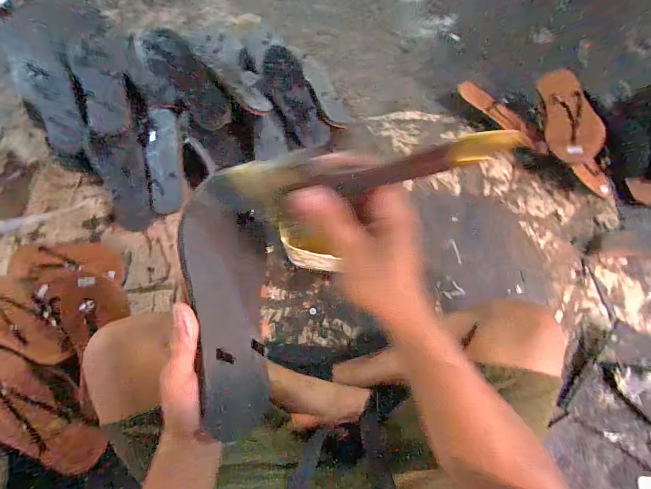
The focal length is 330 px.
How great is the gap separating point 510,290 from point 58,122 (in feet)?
3.208

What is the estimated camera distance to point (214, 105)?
69.1 cm

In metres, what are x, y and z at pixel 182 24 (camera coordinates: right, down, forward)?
(-0.382, -0.587, 0.869)

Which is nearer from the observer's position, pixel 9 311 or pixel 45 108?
pixel 9 311

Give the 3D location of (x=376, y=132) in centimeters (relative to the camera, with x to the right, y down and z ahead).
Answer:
(11.7, -25.7, 75.1)

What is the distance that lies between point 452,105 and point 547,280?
0.452 metres

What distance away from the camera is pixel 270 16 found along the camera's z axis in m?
0.896

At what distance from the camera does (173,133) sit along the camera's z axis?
689mm

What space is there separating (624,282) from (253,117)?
2.641ft

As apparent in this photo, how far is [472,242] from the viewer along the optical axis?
0.652 m

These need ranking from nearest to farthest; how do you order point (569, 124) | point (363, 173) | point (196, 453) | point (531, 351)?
1. point (363, 173)
2. point (196, 453)
3. point (531, 351)
4. point (569, 124)

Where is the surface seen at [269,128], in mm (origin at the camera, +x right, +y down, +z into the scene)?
(-123, -255, 719)

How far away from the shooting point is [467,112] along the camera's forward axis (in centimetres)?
77.6

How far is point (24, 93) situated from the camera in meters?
0.675

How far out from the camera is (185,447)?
320mm

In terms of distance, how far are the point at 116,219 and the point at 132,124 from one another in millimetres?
202

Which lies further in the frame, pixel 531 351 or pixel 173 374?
pixel 531 351

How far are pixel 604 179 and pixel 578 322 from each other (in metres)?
0.300

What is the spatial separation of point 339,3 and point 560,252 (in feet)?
2.813

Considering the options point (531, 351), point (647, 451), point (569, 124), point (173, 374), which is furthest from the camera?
point (569, 124)

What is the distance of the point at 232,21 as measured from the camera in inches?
34.38

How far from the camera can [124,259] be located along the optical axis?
2.129 ft

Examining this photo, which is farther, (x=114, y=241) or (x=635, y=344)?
(x=114, y=241)
